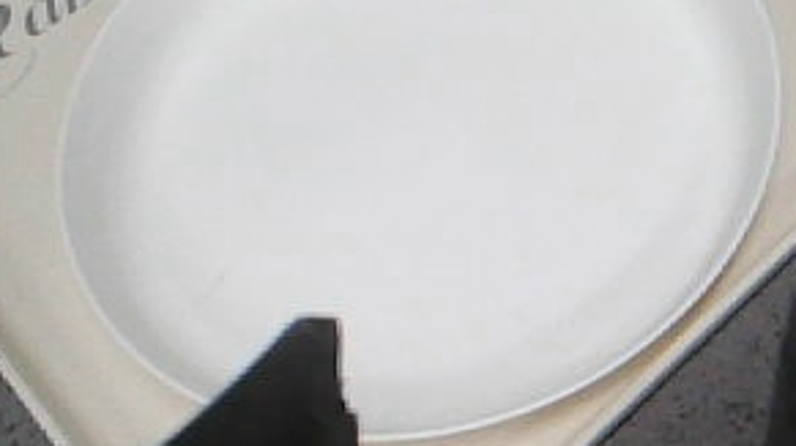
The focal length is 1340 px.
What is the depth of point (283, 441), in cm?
9.4
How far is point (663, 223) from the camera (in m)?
0.33
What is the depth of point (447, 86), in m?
0.36
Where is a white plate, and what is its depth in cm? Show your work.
Location: (444, 99)
Endpoints: (90, 57), (754, 207)
Span in pixels = √((754 - 90)² + (207 - 57)²) = 681 px
True span ≈ 18.2 cm
Distance = focal length × true span / span in pixels = 1340 × 18.2 / 681 = 35.8 cm
